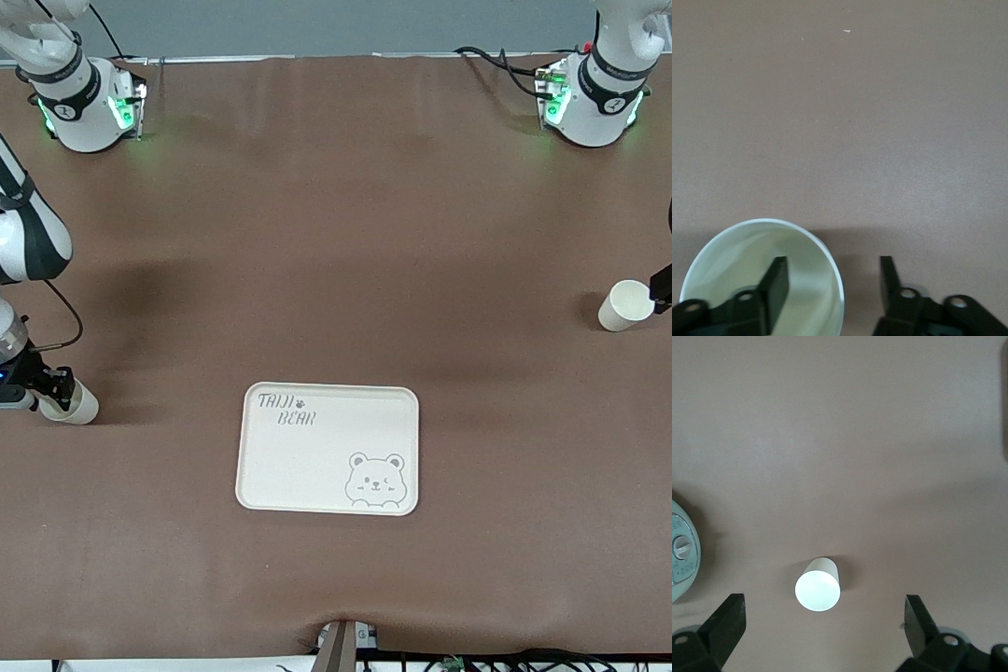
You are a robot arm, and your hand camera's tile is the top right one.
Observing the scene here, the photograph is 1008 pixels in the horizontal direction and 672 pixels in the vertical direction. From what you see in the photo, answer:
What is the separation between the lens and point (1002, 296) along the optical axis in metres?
0.190

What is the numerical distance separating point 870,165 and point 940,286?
4.06 inches

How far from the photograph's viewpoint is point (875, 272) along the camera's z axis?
0.199 metres

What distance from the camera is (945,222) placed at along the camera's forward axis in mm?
201

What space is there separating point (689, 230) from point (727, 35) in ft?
0.551

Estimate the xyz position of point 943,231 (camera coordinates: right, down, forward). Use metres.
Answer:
(0.078, 0.048, 0.200)

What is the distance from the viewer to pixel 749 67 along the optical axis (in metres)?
0.234

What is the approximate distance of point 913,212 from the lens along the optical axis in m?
0.204

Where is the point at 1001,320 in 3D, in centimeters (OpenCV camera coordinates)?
(11.5, 11.0, 18.7)

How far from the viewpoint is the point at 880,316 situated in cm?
19.3

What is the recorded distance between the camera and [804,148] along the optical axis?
218 millimetres

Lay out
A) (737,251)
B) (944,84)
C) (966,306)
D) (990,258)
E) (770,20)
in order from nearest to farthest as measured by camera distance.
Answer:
1. (966,306)
2. (737,251)
3. (990,258)
4. (944,84)
5. (770,20)

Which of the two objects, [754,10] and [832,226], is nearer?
[832,226]

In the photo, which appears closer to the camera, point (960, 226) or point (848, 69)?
point (960, 226)

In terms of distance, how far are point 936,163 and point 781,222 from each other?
12.6 cm

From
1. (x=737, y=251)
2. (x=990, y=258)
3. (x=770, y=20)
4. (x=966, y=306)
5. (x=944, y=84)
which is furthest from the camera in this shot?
(x=770, y=20)

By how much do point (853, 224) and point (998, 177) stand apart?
0.118 m

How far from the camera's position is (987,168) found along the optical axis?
206 millimetres

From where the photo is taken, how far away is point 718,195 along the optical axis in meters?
0.216

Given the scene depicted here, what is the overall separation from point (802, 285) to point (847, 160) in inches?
3.82

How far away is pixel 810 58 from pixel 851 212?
13.4 centimetres

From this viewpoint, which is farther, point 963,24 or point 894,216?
point 963,24

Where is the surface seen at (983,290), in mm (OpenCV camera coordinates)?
(104, 89, 191)
